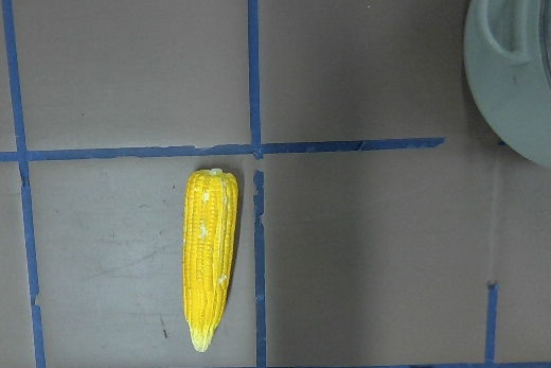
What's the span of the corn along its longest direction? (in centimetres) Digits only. 18.3
